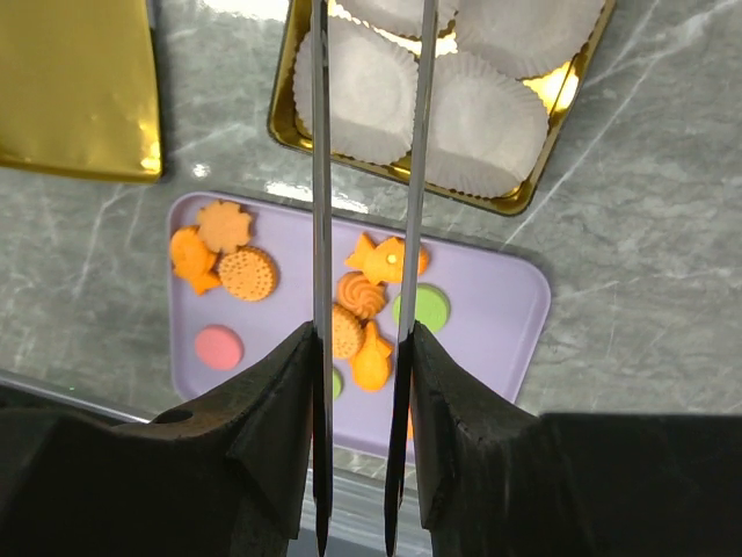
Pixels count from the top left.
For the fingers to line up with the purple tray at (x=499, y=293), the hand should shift 9.7 cm right.
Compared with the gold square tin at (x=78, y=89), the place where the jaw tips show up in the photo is lower.
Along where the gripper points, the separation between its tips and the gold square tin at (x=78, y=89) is 24.5 cm.
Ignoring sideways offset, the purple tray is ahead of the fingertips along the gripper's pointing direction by 13.6 cm.
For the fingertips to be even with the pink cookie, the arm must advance 13.1 cm.
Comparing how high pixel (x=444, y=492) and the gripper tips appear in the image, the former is lower.
